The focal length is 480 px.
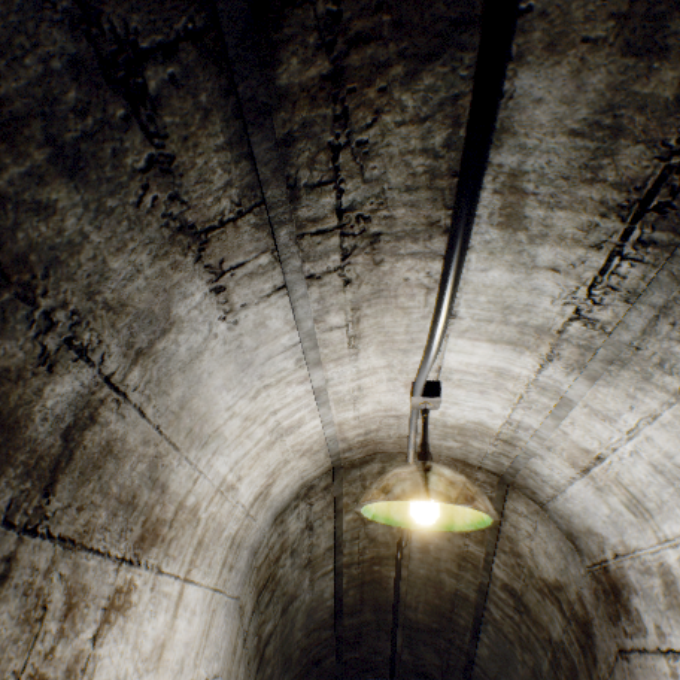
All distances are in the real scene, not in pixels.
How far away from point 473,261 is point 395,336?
1.27ft

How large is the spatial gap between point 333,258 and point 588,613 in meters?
2.11

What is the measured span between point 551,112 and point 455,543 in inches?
93.4

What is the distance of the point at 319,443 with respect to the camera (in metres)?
2.15

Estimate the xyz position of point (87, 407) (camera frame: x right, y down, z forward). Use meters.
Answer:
(-0.52, 0.14, 0.93)

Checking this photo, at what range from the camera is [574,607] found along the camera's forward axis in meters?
2.28

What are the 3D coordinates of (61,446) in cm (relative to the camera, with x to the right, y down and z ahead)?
(-55, 21, 89)

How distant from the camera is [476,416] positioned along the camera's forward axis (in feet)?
6.71

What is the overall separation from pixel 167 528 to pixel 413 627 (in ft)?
7.70

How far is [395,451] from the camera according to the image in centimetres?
252

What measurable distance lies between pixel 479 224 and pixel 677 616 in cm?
150

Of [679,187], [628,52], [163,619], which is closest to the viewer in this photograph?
[628,52]

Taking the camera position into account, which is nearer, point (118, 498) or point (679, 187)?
point (679, 187)

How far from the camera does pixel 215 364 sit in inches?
49.7

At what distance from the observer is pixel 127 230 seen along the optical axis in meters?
0.84

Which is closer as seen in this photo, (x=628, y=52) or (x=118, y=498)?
(x=628, y=52)

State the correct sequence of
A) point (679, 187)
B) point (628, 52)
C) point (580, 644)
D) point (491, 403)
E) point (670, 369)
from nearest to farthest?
point (628, 52) < point (679, 187) < point (670, 369) < point (491, 403) < point (580, 644)

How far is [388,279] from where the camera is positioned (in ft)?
4.45

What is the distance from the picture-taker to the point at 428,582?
2861mm

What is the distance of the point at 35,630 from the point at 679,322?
5.11 ft

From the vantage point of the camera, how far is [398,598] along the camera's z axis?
2.88 m

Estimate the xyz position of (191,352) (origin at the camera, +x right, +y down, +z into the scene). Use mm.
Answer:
(-372, 34, 1160)

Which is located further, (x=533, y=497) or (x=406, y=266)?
(x=533, y=497)
